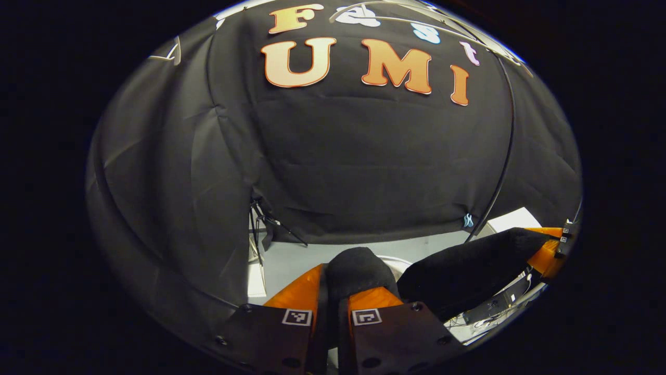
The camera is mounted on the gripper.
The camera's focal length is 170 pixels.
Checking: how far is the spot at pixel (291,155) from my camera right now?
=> 75.2cm
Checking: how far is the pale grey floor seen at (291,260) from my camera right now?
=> 93.9cm
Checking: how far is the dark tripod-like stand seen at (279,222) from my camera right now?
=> 97.1cm
